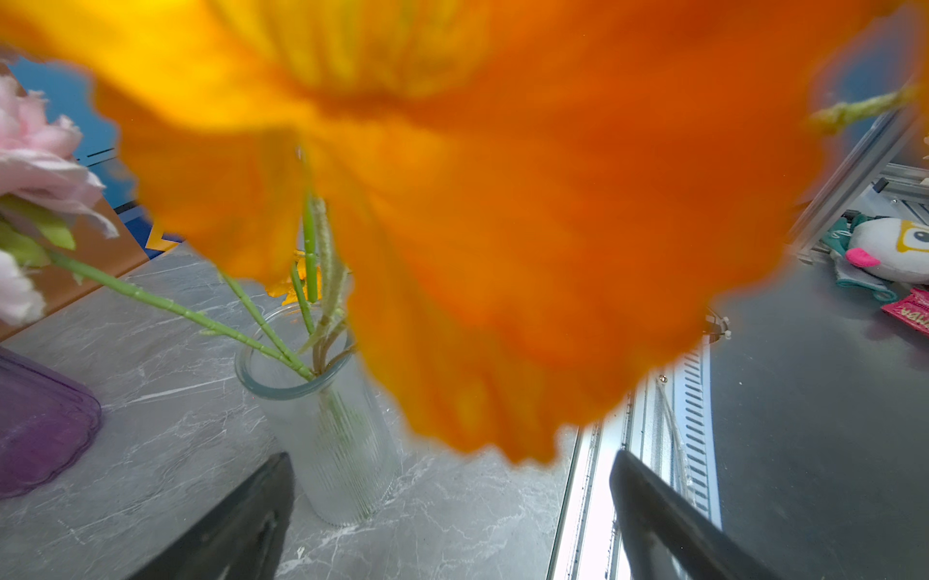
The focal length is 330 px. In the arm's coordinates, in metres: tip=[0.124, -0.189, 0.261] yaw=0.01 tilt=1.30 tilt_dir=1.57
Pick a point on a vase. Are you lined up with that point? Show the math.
Vase: at (324, 415)
Where the gripper would land, going straight down: below the image
Error right in the image ≈ -0.074 m
Error up in the image ≈ 0.062 m
Image right, in the arm's axes = (cos(yaw), sin(yaw)) = (cos(0.01), sin(0.01)) = (1.000, 0.010)
Image up, in the arm's axes = (-sin(yaw), cos(yaw)) = (-0.010, 1.000)
Move = error right * image right + error up * image up = -0.074 * (1.000, 0.010) + 0.062 * (-0.010, 1.000) = (-0.075, 0.061) m
Target = tip + move = (0.124, -0.189) + (-0.075, 0.061) = (0.049, -0.128) m
Distance to move = sqrt((-0.075)^2 + 0.061^2) = 0.097 m
Lined up (within 0.02 m)? 0.097 >= 0.02, so no
